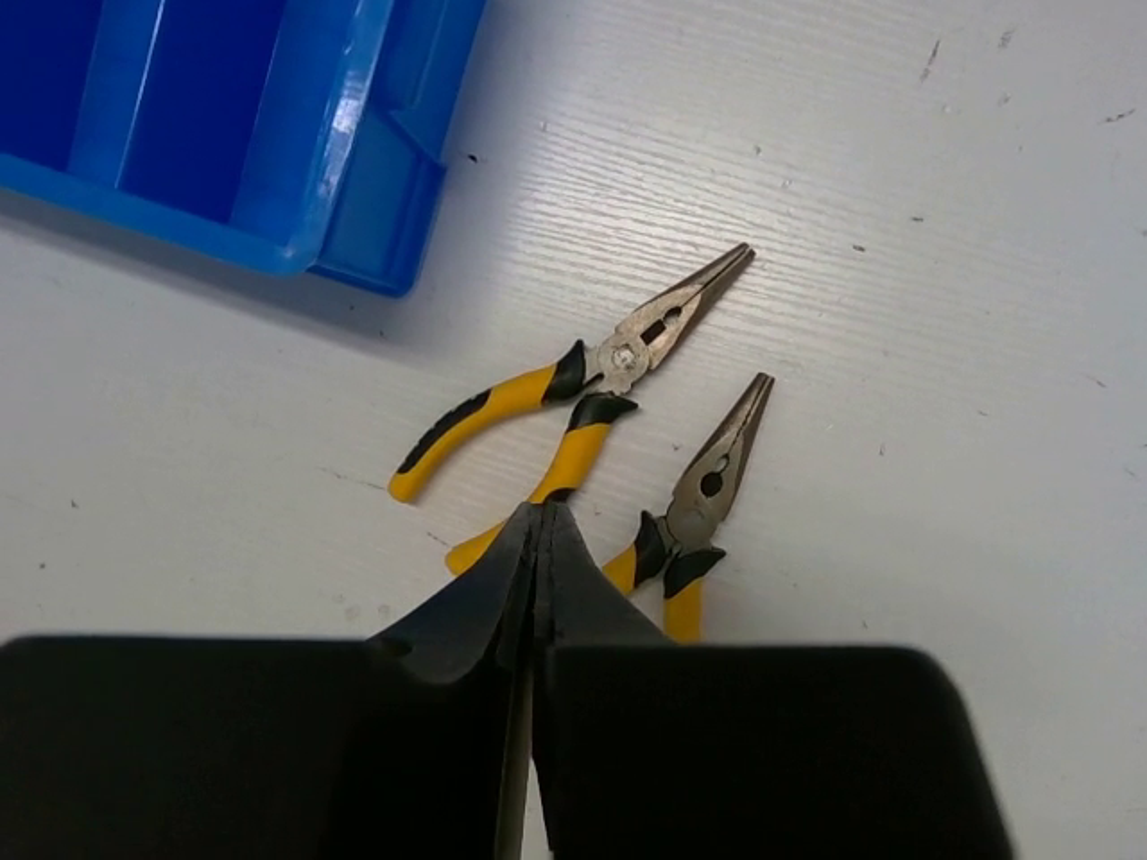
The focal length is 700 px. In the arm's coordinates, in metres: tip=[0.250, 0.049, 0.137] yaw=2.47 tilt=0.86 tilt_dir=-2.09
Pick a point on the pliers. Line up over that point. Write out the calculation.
Pliers: at (595, 375)
Where the gripper would land: (615, 470)
Gap right in the picture ≈ -0.006 m
Gap up in the picture ≈ 0.037 m
Picture right, in the arm's axes = (cos(yaw), sin(yaw)) = (cos(2.47), sin(2.47)) = (-0.783, 0.622)
Picture up, in the arm's axes = (-sin(yaw), cos(yaw)) = (-0.622, -0.783)
Move = gap right × picture right + gap up × picture up = -0.006 × (-0.783, 0.622) + 0.037 × (-0.622, -0.783) = (-0.018, -0.033) m
Goal = tip + move = (0.250, 0.049) + (-0.018, -0.033) = (0.232, 0.016) m
Distance to move = √((-0.018)² + (-0.033)²) = 0.038 m
Lined up to begin with (within 0.02 m)? 0.038 ≥ 0.02, so no
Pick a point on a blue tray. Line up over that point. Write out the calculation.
Blue tray: at (264, 135)
Where the gripper would land: (615, 470)
Gap right in the picture ≈ -0.147 m
Gap up in the picture ≈ 0.136 m
Picture right, in the arm's axes = (cos(yaw), sin(yaw)) = (cos(2.47), sin(2.47)) = (-0.783, 0.622)
Picture up, in the arm's axes = (-sin(yaw), cos(yaw)) = (-0.622, -0.783)
Move = gap right × picture right + gap up × picture up = -0.147 × (-0.783, 0.622) + 0.136 × (-0.622, -0.783) = (0.031, -0.198) m
Goal = tip + move = (0.250, 0.049) + (0.031, -0.198) = (0.281, -0.149) m
Distance to move = √(0.031² + (-0.198)²) = 0.200 m
Lined up to begin with (within 0.02 m)? 0.200 ≥ 0.02, so no
